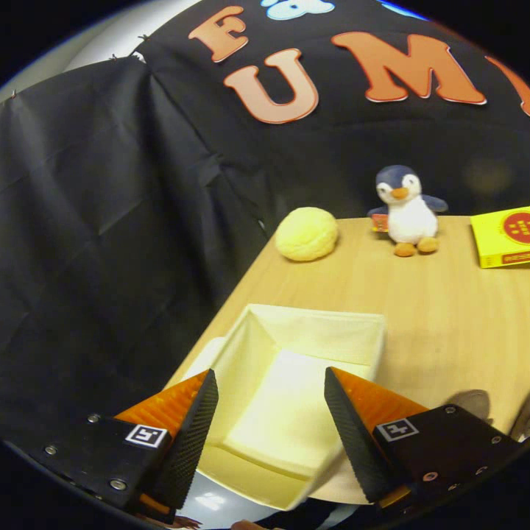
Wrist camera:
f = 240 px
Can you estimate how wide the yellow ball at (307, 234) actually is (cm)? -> That'd be about 15.7 cm.
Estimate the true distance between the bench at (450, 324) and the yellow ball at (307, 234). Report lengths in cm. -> approx 39.4 cm
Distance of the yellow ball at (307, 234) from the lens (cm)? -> The yellow ball at (307, 234) sits about 57.0 cm away.
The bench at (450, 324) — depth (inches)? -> I'd say 12.7 in.
